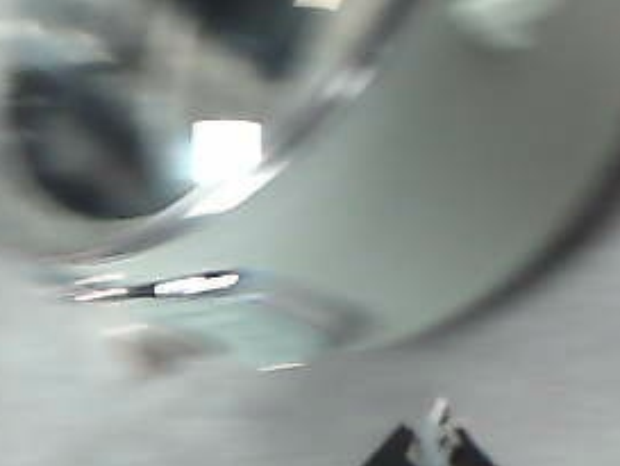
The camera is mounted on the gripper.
Which of the pot @ (466, 139) and the surface at (232, 462) is at the front, depth-wise?
Answer:
the pot @ (466, 139)
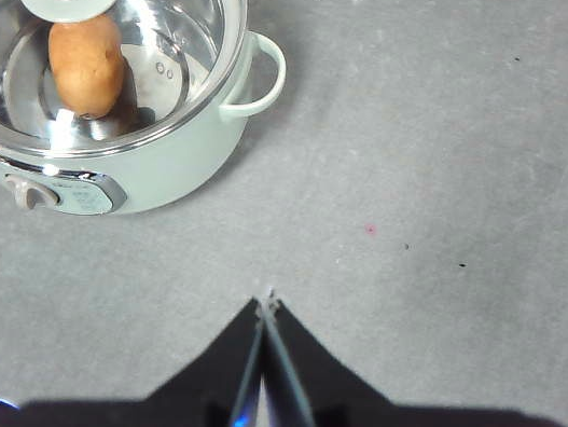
Which of the pot @ (170, 163) and the surface at (488, 107) is at the front, depth-wise?
Answer:
the pot @ (170, 163)
